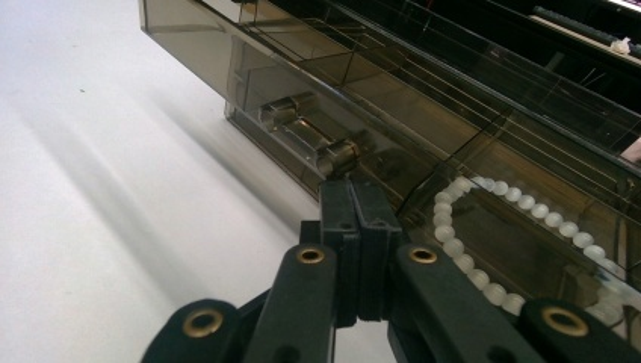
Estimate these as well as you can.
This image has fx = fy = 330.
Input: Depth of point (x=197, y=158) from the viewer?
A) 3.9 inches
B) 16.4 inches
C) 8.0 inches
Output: C)
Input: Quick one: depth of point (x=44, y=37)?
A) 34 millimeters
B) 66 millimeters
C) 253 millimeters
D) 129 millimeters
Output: C)
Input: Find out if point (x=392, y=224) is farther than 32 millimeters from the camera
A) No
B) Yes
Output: B)
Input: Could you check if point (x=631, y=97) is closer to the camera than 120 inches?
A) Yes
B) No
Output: A)
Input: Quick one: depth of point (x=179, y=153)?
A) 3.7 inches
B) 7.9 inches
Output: B)
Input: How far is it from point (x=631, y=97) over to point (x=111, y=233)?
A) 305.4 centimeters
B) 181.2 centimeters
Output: B)
